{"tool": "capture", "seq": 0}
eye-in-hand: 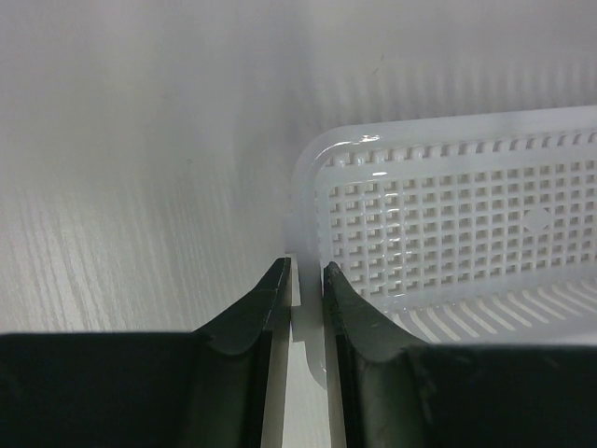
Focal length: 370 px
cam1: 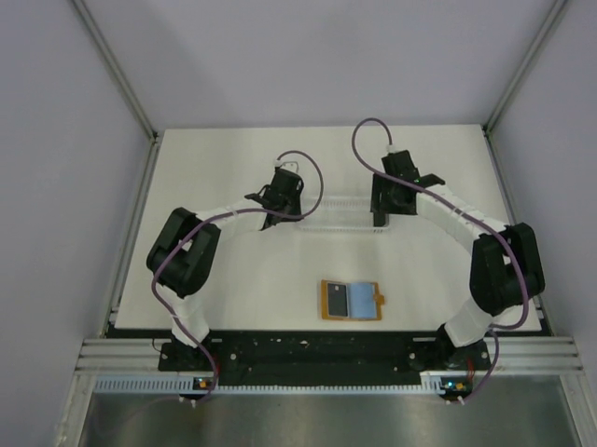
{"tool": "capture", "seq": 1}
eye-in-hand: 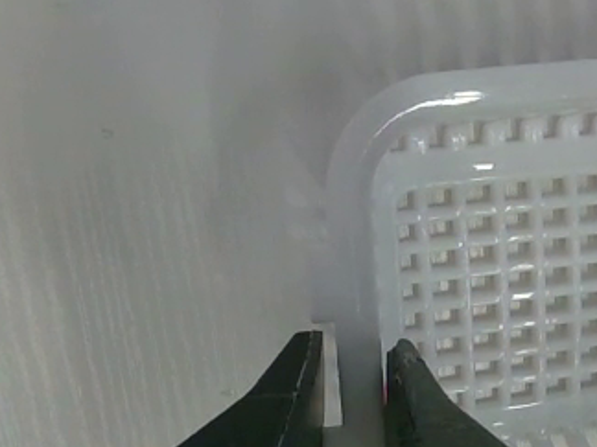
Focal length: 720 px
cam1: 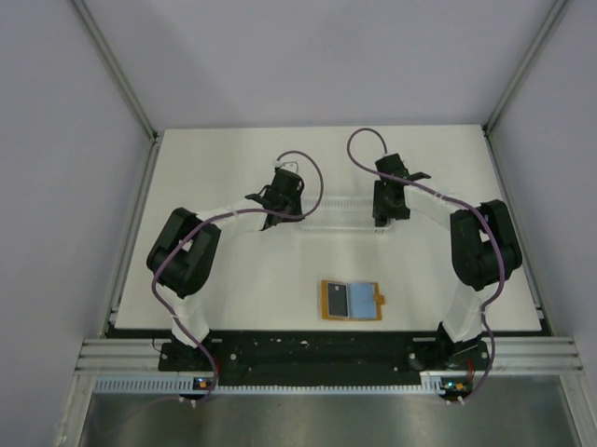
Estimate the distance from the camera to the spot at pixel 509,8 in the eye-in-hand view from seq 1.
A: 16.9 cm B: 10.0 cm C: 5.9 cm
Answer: A
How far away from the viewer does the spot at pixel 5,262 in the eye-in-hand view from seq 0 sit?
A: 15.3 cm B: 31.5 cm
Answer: A
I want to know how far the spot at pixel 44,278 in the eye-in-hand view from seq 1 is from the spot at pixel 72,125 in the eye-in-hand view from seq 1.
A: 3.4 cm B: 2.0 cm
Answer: A
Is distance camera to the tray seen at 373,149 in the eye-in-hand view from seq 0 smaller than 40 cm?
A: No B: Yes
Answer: B
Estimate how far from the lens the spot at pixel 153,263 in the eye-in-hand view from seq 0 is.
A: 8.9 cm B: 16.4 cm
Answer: B
